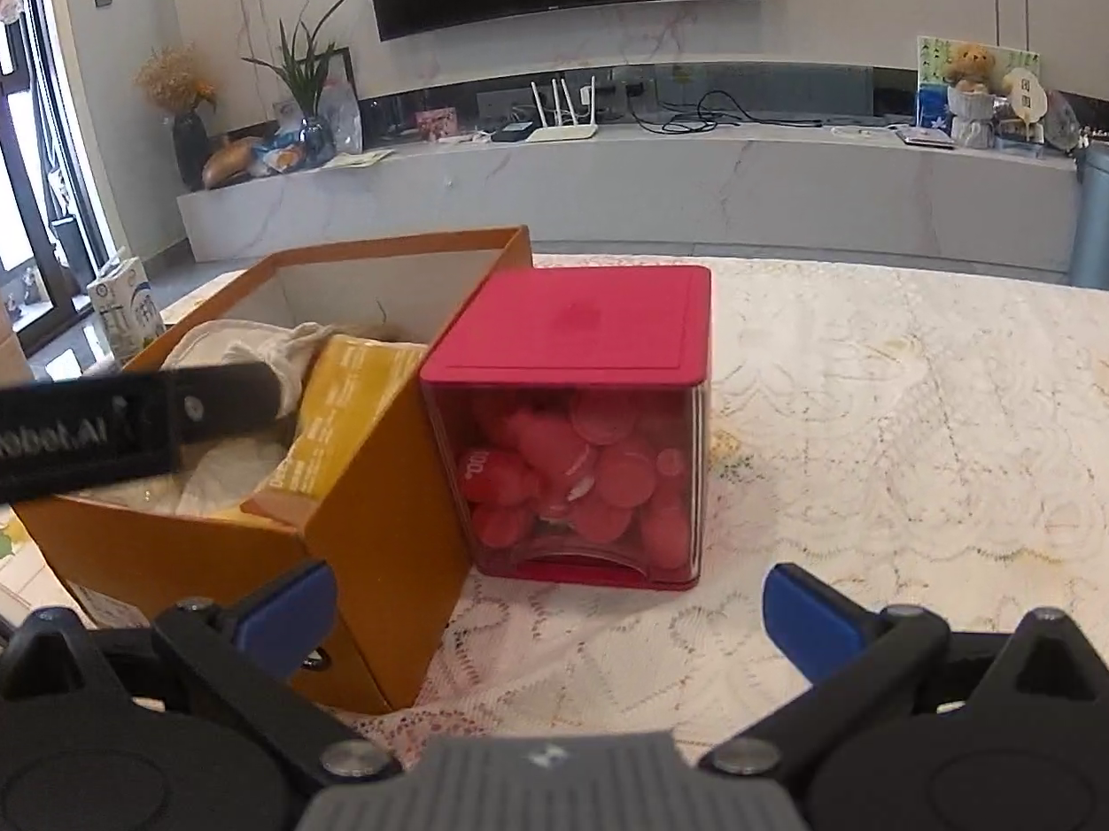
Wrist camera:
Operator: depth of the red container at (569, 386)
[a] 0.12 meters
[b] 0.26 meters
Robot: [b]
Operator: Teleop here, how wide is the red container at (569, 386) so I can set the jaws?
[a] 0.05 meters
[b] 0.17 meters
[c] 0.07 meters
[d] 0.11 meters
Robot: [d]
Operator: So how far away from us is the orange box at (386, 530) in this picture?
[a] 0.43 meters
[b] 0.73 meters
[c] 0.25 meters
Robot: [c]
